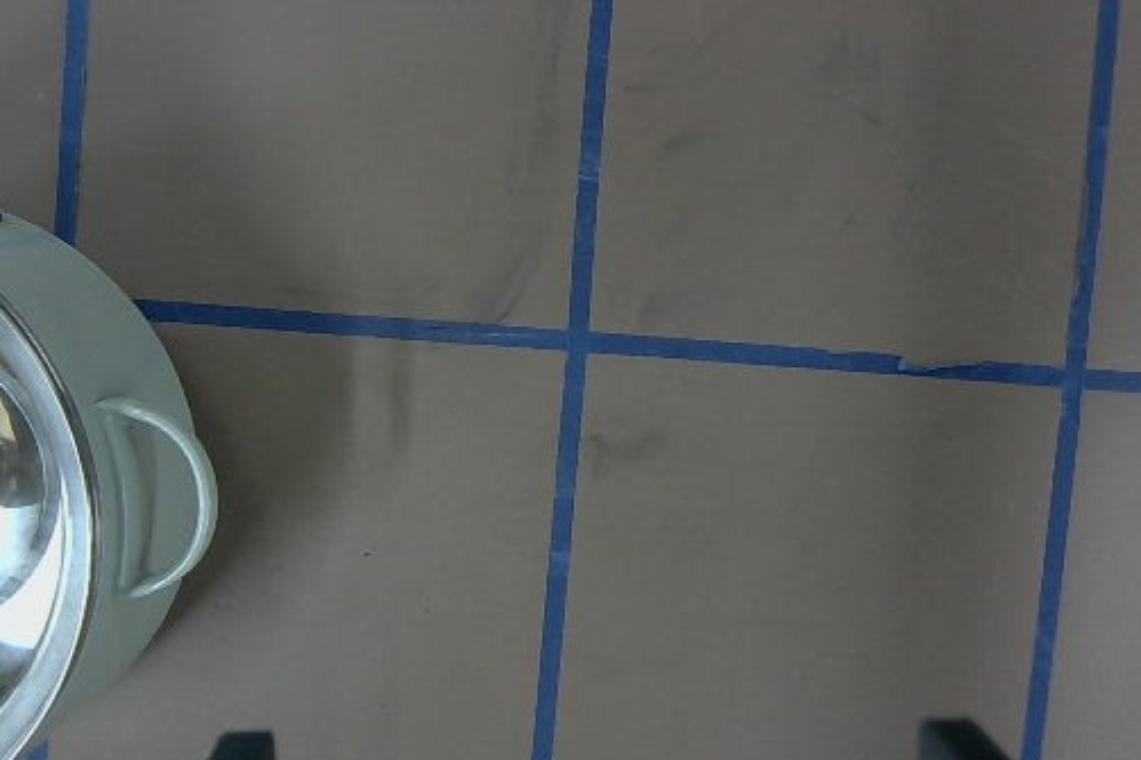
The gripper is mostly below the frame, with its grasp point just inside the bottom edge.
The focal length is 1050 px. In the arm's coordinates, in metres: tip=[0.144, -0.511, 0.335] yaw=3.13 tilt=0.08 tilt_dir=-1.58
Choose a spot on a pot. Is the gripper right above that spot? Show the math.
Pot: pixel (64, 561)
Spot straight below the gripper: (540, 469)
Error right in the picture ≈ -0.172 m
Error up in the picture ≈ -0.014 m
Picture right, in the arm's axes = (cos(yaw), sin(yaw)) = (cos(3.13), sin(3.13)) = (-1.000, 0.012)
Picture up, in the arm's axes = (-sin(yaw), cos(yaw)) = (-0.012, -1.000)
Move = error right * picture right + error up * picture up = -0.172 * (-1.000, 0.012) + (-0.014) * (-0.012, -1.000) = (0.172, 0.012) m
Target = tip + move = (0.144, -0.511) + (0.172, 0.012) = (0.316, -0.499) m
Distance to move = sqrt(0.172^2 + 0.012^2) = 0.172 m
Lined up (within 0.02 m)? 0.172 >= 0.02, so no
